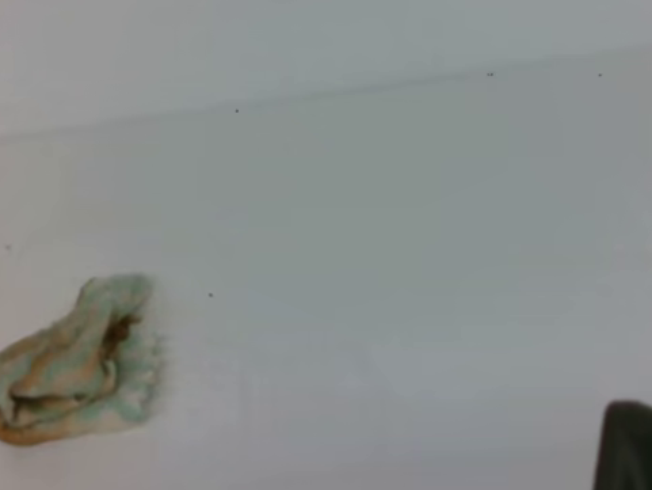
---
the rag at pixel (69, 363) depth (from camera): 12.8 inches.
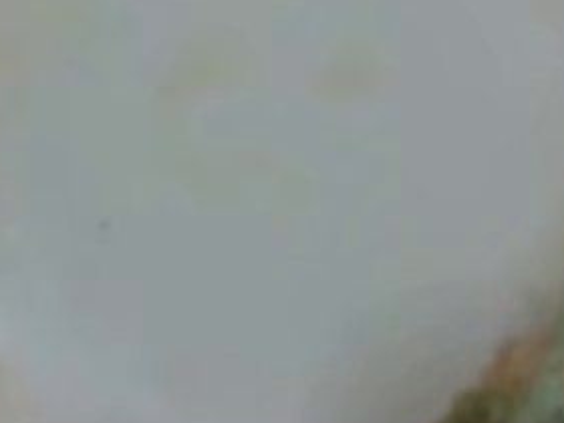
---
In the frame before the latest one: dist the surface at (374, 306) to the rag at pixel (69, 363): 5.2 inches.
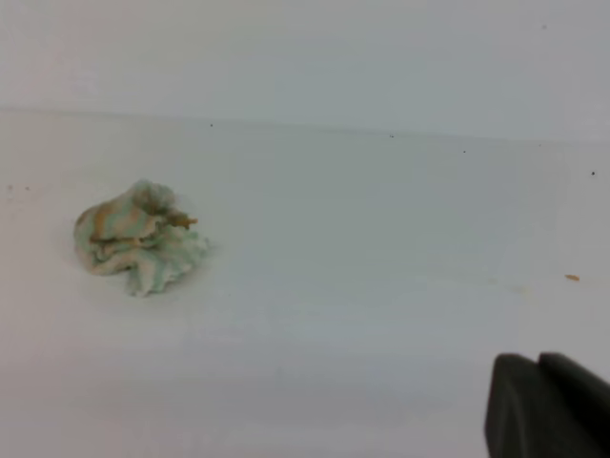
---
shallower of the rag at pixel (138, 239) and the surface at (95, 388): The surface at (95, 388).
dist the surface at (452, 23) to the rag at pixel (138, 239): 12.9 inches.
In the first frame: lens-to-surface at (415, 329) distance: 14.2 inches.
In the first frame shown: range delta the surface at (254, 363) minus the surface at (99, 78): -5.5 inches.
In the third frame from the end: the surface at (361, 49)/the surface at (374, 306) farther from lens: The surface at (361, 49).
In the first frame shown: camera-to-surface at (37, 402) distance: 12.8 inches.
